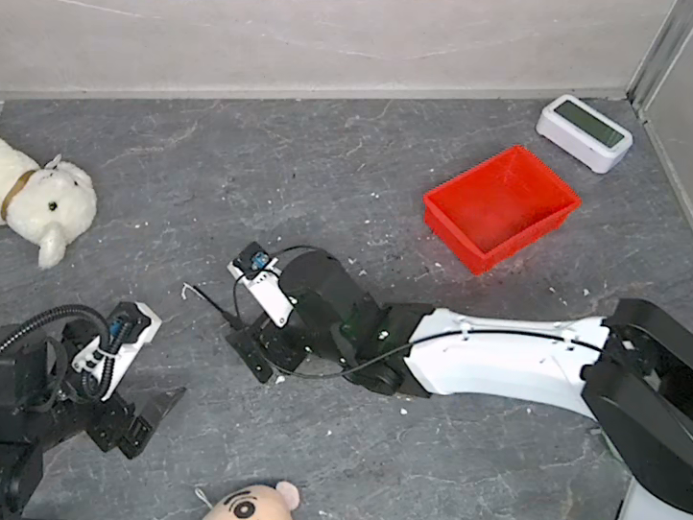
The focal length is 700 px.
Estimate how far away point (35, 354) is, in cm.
60.6
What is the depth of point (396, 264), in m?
1.022
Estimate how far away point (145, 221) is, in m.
1.074
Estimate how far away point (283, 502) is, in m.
0.763
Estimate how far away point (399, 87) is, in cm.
126.6
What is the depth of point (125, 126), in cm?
119.6
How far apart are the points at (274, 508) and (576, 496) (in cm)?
36.3
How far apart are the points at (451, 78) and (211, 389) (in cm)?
68.4
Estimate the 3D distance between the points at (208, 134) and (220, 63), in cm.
13.5
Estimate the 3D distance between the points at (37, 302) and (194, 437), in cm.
29.7
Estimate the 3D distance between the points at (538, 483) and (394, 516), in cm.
18.0
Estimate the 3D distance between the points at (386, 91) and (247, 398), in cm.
62.2
